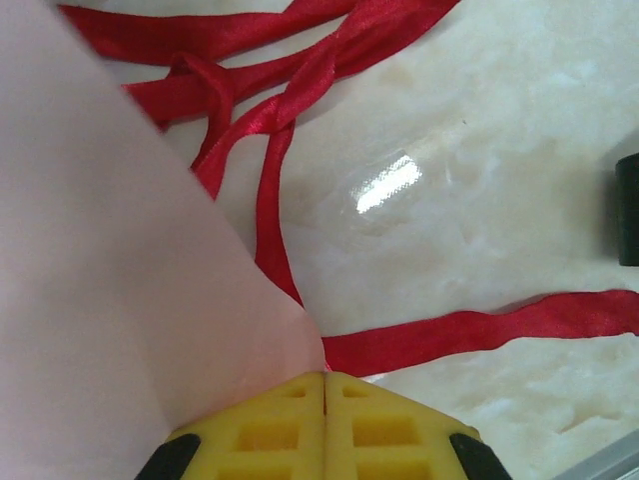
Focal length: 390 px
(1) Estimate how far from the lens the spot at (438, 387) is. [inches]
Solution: Approximately 6.8 in.
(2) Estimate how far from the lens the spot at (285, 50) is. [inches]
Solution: Approximately 6.5 in.
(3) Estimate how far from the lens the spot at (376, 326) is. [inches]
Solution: Approximately 6.8 in.
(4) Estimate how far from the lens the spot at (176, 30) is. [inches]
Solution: Approximately 6.4 in.
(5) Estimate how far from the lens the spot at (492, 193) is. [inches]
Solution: Approximately 6.6 in.
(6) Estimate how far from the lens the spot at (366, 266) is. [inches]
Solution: Approximately 6.7 in.
